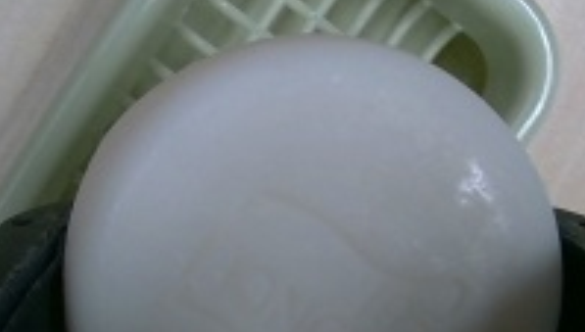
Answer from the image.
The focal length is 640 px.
Find the depth of the spot at x=233, y=163. [inches] Just the number.
2.9
How far away from the viewer does the spot at x=230, y=286 sit? [inches] Just the number.
2.9
So how far is the pale green soap dish at pixel x=515, y=27 from the spot at x=45, y=201? [inches] Just the number.
4.2
Find the distance between the spot at x=77, y=36 and the camera. [inches] Just the number.
6.0
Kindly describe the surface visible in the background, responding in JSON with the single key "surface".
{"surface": "a plain, light pinkish-beige surface"}
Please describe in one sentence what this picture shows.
The picture shows a close view of a smooth, rounded, whitish object resembling a bar of soap, with faint markings on its face, in front of a pale green plastic container with a slatted or grid-like base, while dark gripper parts are visible at the left and right edges.
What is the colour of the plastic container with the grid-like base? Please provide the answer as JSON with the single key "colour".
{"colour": "pale green"}
